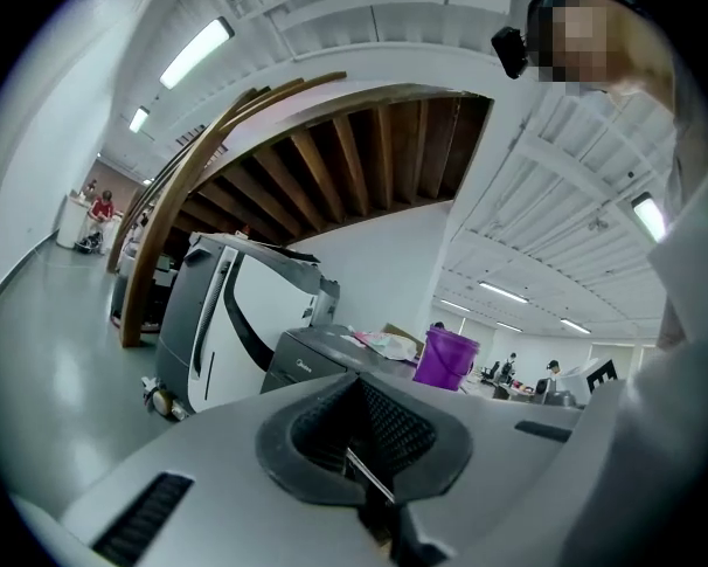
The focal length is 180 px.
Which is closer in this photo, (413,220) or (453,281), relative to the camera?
(413,220)

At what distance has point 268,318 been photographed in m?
0.647

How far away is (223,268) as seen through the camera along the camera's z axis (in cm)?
63.1

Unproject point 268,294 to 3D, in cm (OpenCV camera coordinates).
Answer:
(-33.5, 4.1, 65.1)

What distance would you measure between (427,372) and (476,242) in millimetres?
2558

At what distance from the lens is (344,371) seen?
388 mm

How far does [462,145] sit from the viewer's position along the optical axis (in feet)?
3.699

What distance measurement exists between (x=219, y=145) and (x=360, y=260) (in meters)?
1.639

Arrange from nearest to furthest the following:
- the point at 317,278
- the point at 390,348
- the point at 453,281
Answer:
the point at 390,348, the point at 317,278, the point at 453,281

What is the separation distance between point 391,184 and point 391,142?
0.452m

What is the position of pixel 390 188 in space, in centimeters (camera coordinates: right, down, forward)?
(35.6, -92.0, 157.6)

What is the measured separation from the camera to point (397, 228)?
1804mm

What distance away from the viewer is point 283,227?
1.782 m

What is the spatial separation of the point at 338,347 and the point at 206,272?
2.102 feet

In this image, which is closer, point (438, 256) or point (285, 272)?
point (285, 272)

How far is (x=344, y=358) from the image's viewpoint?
0.437 metres

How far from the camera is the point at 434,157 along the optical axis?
49.02 inches

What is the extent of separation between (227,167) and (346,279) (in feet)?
4.560

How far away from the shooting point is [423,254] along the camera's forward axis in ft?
5.754

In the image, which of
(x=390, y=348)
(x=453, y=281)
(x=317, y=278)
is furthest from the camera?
(x=453, y=281)

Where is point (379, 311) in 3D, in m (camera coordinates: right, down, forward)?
(0.246, 0.276, 1.709)

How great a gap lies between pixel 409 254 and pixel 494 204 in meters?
1.181

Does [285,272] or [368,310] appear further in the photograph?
[368,310]
